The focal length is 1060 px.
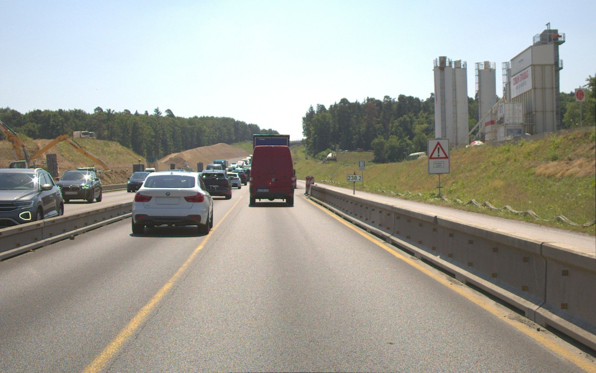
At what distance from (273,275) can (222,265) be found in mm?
1897

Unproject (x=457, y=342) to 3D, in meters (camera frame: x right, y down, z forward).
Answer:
(1.46, 1.43, 9.59)

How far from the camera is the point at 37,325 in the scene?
10.2 meters

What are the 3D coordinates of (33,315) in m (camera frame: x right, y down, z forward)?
(-2.76, 1.38, 11.18)

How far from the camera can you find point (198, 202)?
24.1m

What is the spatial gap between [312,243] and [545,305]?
39.1 ft

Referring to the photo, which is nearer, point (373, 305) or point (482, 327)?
point (482, 327)

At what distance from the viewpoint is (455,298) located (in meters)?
12.8

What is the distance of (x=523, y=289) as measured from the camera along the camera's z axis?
11.9 m

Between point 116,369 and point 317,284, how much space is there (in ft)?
21.3

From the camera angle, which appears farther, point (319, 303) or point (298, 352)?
point (319, 303)

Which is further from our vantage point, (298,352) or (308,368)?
(298,352)

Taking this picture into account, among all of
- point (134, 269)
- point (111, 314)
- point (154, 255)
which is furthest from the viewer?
point (154, 255)

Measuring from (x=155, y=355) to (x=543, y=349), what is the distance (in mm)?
3327

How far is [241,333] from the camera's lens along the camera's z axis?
10.1 metres

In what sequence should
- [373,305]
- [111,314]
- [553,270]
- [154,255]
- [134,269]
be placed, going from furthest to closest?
[154,255] > [134,269] > [373,305] > [111,314] > [553,270]

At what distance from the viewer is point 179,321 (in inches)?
423

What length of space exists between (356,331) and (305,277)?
5027 millimetres

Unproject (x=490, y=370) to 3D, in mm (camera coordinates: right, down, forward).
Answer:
(1499, 1441, 8200)

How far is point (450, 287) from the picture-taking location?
14.2 metres

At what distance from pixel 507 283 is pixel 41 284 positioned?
6004 millimetres

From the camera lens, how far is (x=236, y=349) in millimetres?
9016

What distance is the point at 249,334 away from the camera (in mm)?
9991
